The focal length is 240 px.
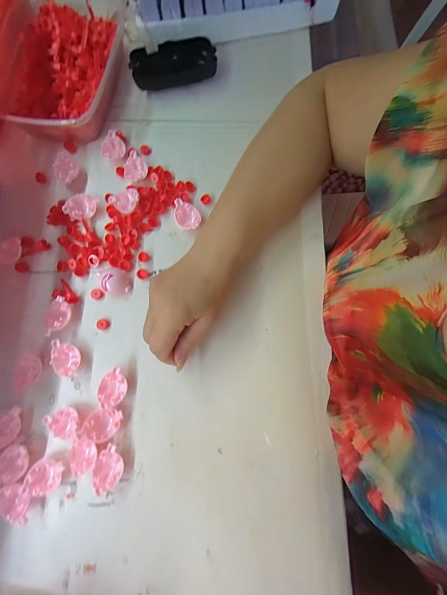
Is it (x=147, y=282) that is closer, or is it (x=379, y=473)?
(x=379, y=473)

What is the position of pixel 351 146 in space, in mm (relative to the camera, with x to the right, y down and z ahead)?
(140, -166, 266)

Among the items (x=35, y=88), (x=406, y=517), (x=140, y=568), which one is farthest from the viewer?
(x=35, y=88)

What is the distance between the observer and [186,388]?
0.847ft

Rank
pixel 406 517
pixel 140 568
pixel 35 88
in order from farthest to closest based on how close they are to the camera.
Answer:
pixel 35 88 → pixel 140 568 → pixel 406 517

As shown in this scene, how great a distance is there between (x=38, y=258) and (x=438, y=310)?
15.77 inches

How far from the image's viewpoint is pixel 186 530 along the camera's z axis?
23.2 centimetres

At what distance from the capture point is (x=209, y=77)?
34.0 centimetres

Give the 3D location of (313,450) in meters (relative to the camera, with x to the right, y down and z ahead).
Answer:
(0.090, 0.154, 0.243)

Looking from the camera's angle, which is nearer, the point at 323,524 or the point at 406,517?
the point at 406,517

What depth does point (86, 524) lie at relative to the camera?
9.18 inches

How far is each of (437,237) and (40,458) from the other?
40.6 cm

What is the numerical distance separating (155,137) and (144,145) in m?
0.021

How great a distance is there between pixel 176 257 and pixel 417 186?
0.237 metres

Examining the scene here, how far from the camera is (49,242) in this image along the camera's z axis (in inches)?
11.51

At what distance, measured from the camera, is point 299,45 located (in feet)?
1.255

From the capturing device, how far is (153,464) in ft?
0.804

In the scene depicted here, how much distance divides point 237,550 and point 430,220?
13.02 inches

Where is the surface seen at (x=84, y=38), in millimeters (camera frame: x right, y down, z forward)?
(-172, -321, 301)

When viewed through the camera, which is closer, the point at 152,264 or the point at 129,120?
the point at 152,264

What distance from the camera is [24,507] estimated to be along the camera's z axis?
0.226m

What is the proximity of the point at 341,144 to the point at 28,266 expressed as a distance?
38.3 cm

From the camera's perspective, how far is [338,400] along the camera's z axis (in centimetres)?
22.2
